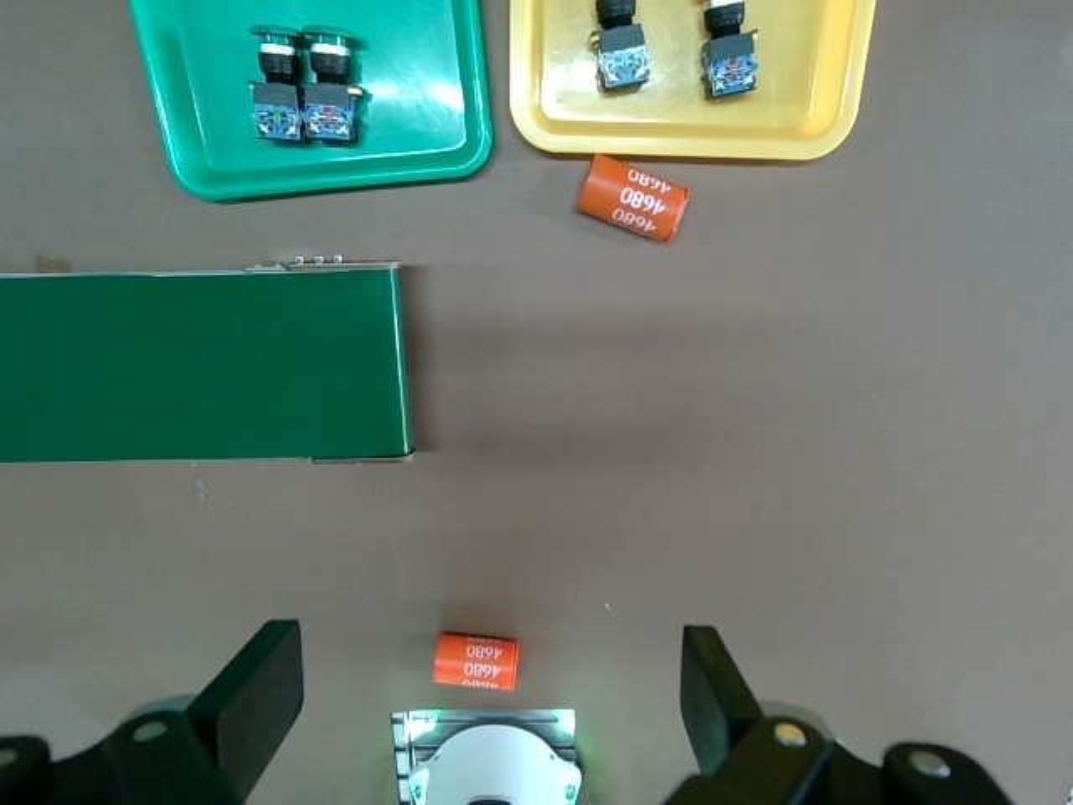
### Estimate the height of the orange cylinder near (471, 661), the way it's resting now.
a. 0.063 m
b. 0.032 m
b. 0.032 m

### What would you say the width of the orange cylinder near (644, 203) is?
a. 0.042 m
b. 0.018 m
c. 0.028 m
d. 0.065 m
a. 0.042 m

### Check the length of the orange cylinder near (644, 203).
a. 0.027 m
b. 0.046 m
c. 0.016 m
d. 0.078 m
d. 0.078 m

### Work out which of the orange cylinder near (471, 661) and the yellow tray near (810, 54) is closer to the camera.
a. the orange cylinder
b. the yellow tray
b. the yellow tray

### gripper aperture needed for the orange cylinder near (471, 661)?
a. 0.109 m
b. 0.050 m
b. 0.050 m

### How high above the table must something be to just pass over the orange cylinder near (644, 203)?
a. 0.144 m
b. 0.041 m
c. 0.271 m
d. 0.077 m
b. 0.041 m

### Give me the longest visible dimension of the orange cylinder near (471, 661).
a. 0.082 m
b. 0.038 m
a. 0.082 m

